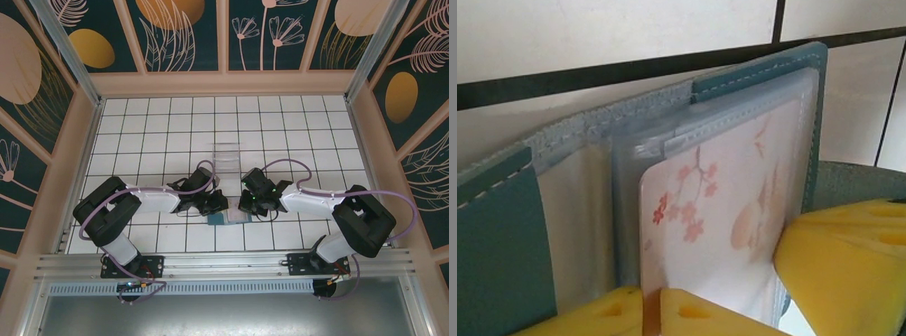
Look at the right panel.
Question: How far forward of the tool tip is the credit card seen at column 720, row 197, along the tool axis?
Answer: 0.6 inches

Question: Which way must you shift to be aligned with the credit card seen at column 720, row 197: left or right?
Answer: right

